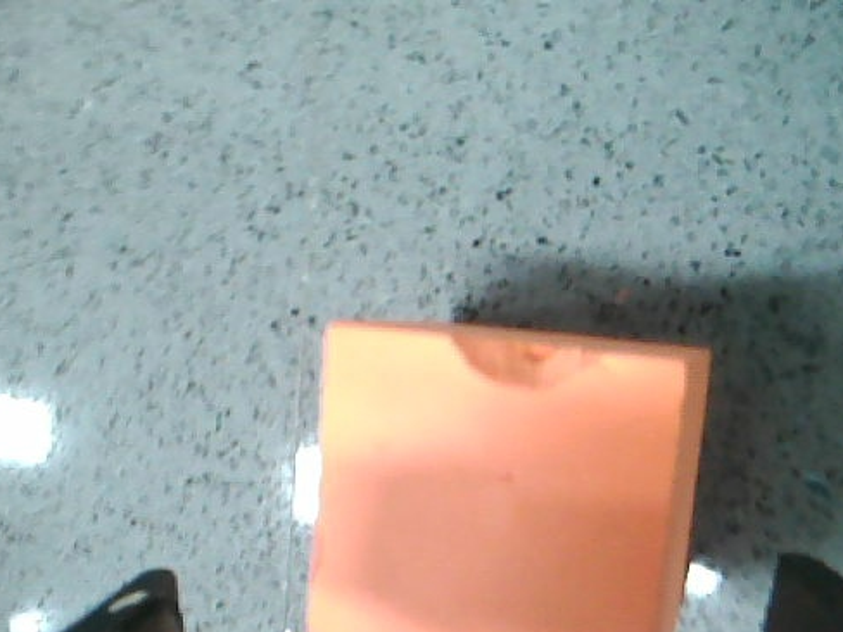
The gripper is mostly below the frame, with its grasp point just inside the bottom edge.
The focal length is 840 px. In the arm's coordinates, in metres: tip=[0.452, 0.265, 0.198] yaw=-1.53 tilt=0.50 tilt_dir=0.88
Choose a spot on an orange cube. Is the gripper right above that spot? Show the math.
Orange cube: pixel (510, 470)
Where the gripper would land: (512, 608)
Offset right in the image: about 0.001 m
Offset up in the image: about 0.021 m
Image right, in the arm's axes = (cos(yaw), sin(yaw)) = (cos(-1.53), sin(-1.53)) = (0.041, -0.999)
Image up, in the arm's axes = (-sin(yaw), cos(yaw)) = (0.999, 0.041)
Move = offset right * image right + offset up * image up = 0.001 * (0.041, -0.999) + 0.021 * (0.999, 0.041) = (0.021, 0.000) m
New position = tip + move = (0.452, 0.265) + (0.021, 0.000) = (0.473, 0.265) m
Distance to move = sqrt(0.021^2 + 0.000^2) = 0.021 m
Lined up (within 0.02 m)? 0.021 >= 0.02, so no
